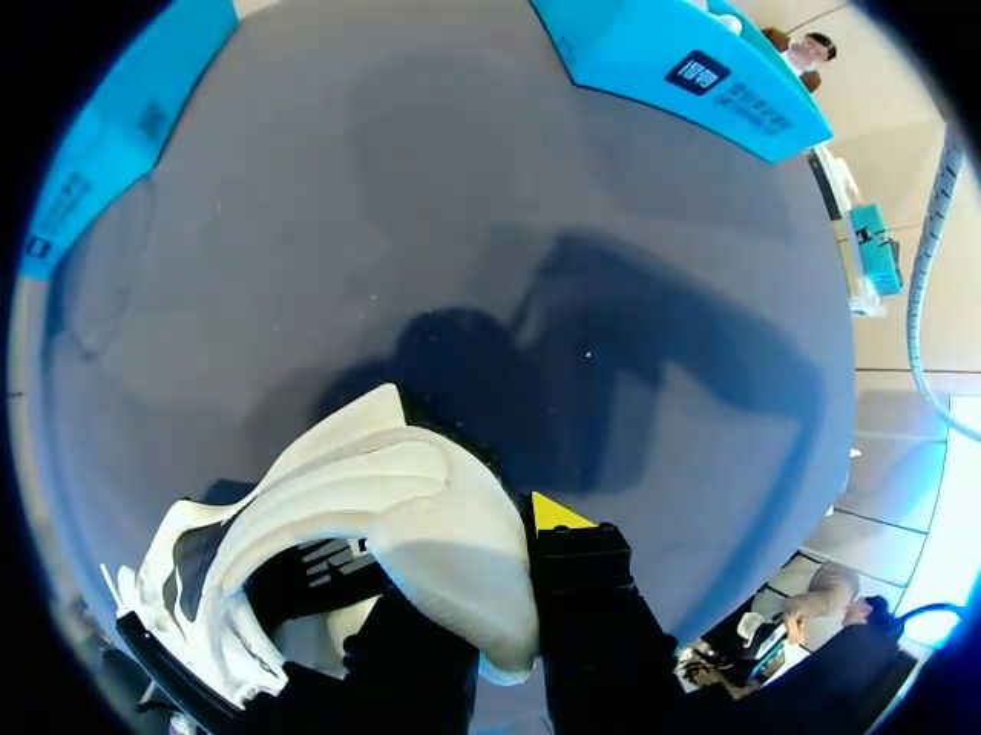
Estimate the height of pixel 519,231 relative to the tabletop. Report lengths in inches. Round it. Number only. 0
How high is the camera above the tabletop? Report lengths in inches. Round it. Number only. 7
